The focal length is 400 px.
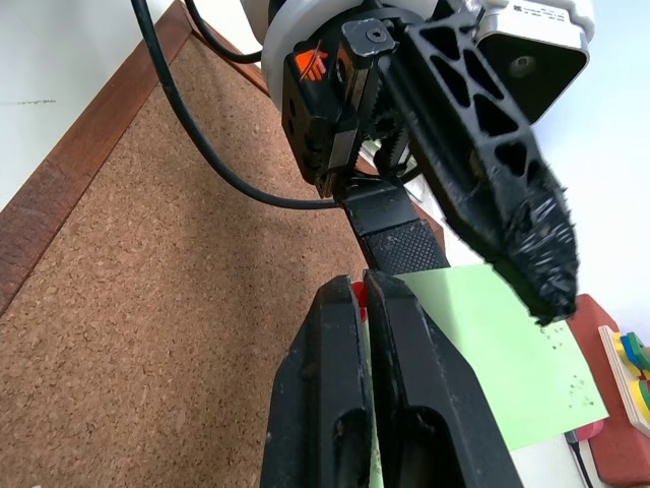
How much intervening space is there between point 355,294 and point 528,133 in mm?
50

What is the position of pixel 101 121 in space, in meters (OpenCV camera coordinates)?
(-0.095, -0.054, 0.172)

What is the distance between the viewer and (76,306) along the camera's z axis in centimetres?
13.6

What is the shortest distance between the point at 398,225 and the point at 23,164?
0.142 metres

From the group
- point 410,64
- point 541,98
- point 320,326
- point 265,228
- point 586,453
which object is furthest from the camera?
point 586,453

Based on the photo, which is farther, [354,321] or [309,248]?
[309,248]

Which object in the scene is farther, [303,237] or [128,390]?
[303,237]

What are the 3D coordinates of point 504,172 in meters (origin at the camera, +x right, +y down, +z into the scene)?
(0.038, -0.015, 0.080)

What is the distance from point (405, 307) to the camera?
0.248ft

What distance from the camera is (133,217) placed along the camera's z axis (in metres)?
0.165

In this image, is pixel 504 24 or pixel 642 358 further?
pixel 642 358

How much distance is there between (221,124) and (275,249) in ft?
0.261

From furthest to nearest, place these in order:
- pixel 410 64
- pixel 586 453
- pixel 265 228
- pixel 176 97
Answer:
pixel 586 453, pixel 265 228, pixel 176 97, pixel 410 64

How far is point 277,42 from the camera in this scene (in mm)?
131

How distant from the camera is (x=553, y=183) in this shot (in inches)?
3.17

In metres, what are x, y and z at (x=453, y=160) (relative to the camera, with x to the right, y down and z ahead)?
(0.030, -0.019, 0.088)

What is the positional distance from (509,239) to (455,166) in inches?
0.78

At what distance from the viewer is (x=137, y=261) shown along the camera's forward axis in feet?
0.518

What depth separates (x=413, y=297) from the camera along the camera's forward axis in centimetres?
7.9

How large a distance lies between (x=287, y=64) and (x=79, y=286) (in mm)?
103

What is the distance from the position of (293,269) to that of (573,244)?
0.156 metres

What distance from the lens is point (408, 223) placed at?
6.23 inches

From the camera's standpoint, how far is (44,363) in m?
0.123
